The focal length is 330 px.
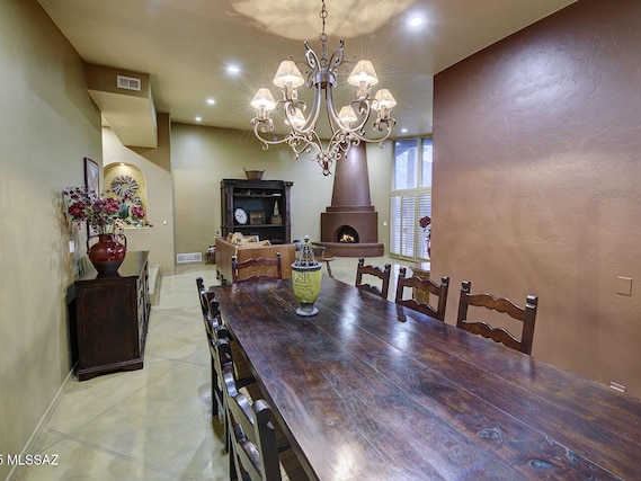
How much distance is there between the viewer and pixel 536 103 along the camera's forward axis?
9.54 feet

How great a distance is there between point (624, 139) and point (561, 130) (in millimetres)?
457

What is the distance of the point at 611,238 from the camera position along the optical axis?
8.08ft

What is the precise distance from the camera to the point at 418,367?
4.49 feet

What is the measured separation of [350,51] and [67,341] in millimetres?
3896

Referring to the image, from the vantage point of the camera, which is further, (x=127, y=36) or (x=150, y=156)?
(x=150, y=156)

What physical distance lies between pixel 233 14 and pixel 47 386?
10.8 feet

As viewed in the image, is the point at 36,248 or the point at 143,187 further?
the point at 143,187

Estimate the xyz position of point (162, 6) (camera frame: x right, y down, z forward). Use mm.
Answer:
(-1329, -1974, 2820)

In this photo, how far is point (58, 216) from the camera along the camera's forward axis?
8.99ft

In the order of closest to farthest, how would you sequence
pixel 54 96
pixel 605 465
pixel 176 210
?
1. pixel 605 465
2. pixel 54 96
3. pixel 176 210

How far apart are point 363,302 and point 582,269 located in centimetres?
182

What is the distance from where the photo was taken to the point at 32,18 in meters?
2.44

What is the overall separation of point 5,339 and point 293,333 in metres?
1.58

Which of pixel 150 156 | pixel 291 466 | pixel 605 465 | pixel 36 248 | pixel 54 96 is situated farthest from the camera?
pixel 150 156

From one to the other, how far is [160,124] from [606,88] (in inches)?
263

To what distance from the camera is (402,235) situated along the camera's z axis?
949cm

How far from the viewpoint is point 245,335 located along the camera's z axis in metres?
1.74

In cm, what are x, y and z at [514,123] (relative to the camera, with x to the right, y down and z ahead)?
(180, -109, 310)

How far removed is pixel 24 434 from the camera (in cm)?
196

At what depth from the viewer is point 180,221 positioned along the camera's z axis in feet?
27.1

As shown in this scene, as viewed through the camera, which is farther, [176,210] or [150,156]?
[176,210]

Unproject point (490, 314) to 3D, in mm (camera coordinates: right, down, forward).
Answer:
(1757, 769, 3436)
